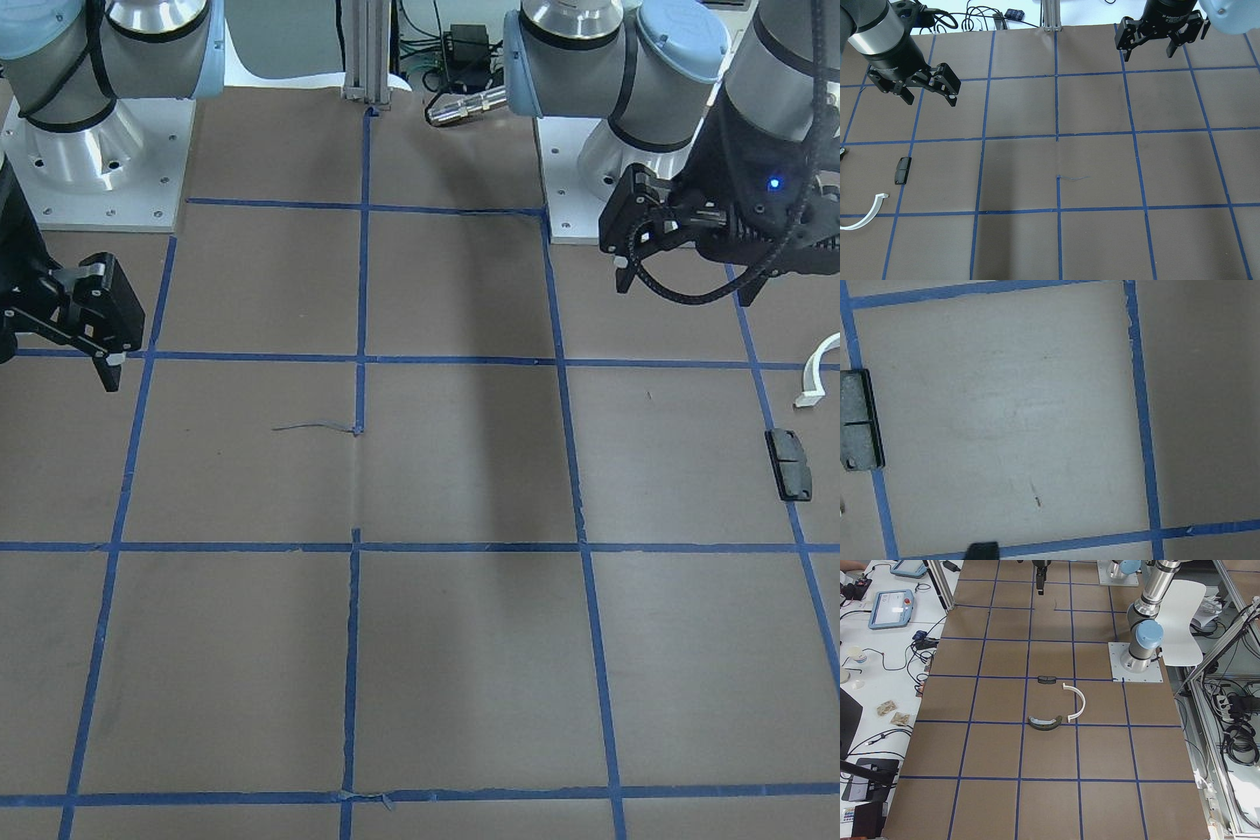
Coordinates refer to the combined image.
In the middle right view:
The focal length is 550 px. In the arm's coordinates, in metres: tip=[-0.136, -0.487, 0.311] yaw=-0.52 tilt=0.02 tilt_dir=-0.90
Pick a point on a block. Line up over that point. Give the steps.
Block: pixel (856, 419)
Spot straight below the gripper: (1133, 375)
Gap right in the picture ≈ -0.238 m
Gap up in the picture ≈ -0.030 m
Picture right, in the arm's axes = (cos(yaw), sin(yaw)) = (cos(-0.52), sin(-0.52)) = (0.868, -0.497)
Picture up, in the arm's axes = (-sin(yaw), cos(yaw)) = (0.497, 0.868)
Move = gap right × picture right + gap up × picture up = -0.238 × (0.868, -0.497) + (-0.030) × (0.497, 0.868) = (-0.221, 0.092) m
Target = tip + move = (-0.136, -0.487) + (-0.221, 0.092) = (-0.357, -0.395) m
Length of the move = √((-0.221)² + 0.092²) = 0.239 m
Lined up already (within 0.02 m)? 0.239 ≥ 0.02, so no
